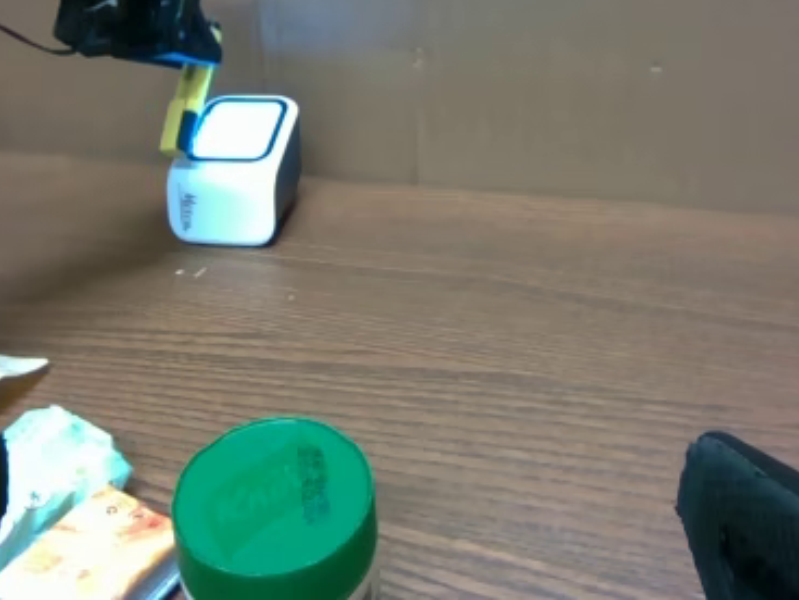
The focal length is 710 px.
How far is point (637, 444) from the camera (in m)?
0.347
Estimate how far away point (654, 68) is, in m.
0.551
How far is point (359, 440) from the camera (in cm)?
35.9
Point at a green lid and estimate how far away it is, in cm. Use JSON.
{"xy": [274, 514], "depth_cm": 22.0}
